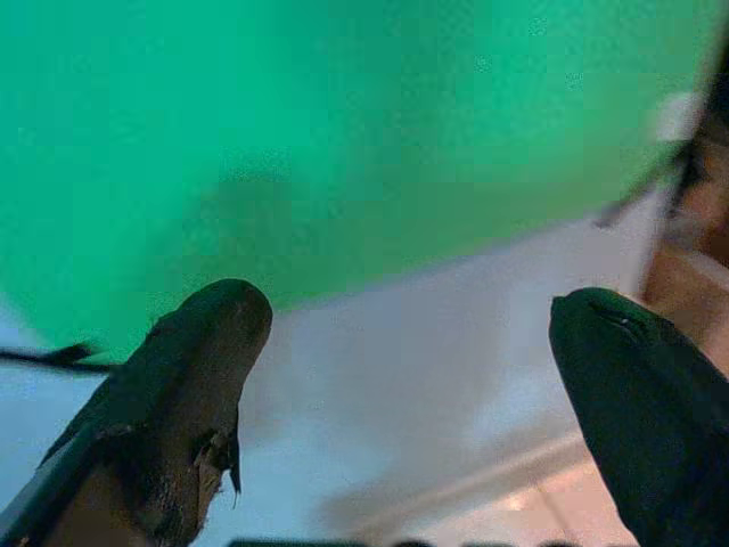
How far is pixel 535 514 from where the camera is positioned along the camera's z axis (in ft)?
2.64

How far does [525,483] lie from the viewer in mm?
841

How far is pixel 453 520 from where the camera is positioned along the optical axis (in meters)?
0.82

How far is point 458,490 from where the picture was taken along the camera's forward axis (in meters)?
0.83

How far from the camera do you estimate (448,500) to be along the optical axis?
32.67 inches

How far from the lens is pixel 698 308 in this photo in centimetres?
84.1
